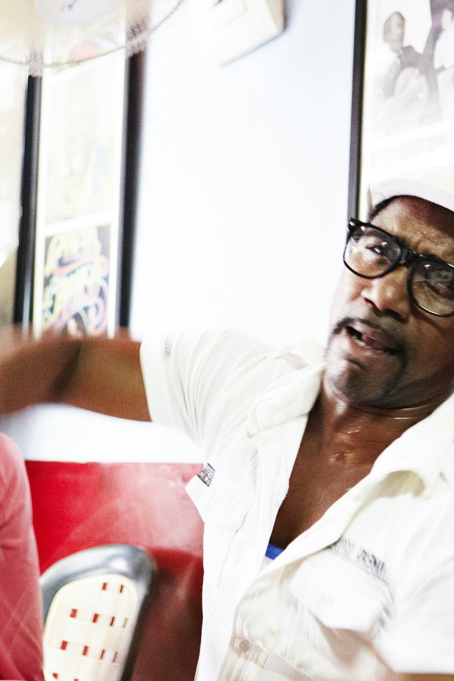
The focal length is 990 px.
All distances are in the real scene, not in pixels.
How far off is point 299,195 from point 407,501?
135 centimetres

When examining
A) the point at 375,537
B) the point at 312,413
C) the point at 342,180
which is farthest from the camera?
the point at 342,180

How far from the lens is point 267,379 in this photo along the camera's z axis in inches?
68.2

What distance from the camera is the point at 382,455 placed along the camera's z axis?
147 cm

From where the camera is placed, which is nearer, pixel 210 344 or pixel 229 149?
pixel 210 344

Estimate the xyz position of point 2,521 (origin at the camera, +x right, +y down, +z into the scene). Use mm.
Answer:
(-498, 402, 2159)

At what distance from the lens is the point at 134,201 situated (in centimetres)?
323

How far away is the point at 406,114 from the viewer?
2.28 metres

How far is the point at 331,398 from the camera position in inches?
64.9

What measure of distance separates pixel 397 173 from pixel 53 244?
2.12 m

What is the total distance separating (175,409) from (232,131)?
1.33m

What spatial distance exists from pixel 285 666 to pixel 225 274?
5.22 feet

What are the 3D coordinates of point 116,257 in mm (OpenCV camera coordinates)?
(-360, -266, 3229)

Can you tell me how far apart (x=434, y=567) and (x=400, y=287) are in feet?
1.58

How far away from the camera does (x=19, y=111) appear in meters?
3.81

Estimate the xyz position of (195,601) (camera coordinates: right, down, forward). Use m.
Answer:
(-0.08, 0.67, 2.53)

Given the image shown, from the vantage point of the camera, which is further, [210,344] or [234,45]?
[234,45]

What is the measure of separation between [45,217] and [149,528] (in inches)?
53.0

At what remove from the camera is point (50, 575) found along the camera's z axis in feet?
8.43

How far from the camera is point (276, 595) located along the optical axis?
1421 mm

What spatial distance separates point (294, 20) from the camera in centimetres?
271

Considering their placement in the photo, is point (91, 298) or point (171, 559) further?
point (91, 298)

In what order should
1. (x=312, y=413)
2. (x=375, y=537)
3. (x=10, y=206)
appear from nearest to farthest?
(x=375, y=537) < (x=312, y=413) < (x=10, y=206)
